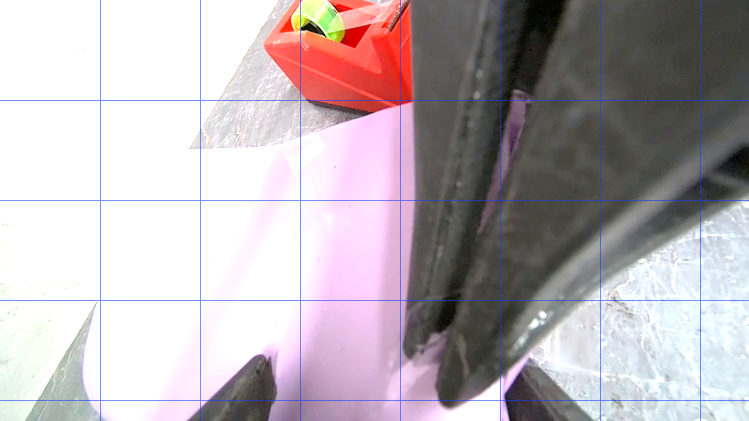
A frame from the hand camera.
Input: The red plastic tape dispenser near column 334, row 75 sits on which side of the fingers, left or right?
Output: left
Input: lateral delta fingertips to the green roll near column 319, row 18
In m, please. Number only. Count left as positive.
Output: +0.049
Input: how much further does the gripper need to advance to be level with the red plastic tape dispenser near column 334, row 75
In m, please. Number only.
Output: 0.192
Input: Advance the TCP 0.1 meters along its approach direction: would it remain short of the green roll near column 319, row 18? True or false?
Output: true
